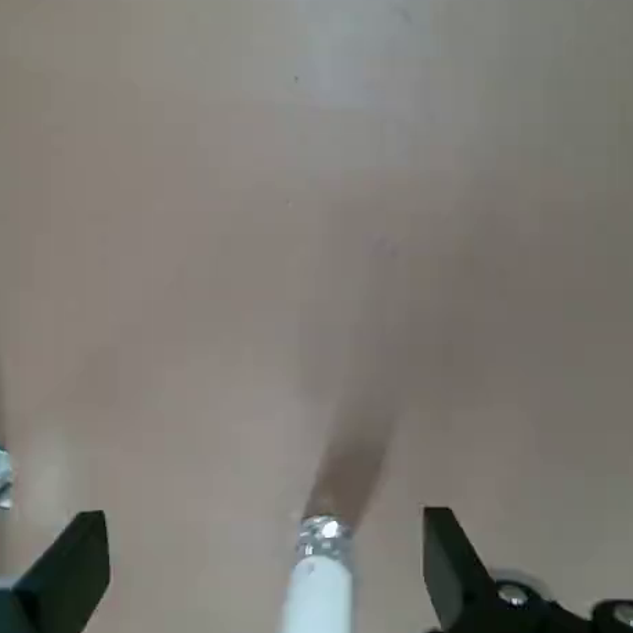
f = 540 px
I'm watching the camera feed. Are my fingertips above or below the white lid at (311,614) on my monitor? Above.
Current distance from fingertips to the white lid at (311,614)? About 352 millimeters.
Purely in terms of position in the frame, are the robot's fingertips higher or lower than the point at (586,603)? Higher.
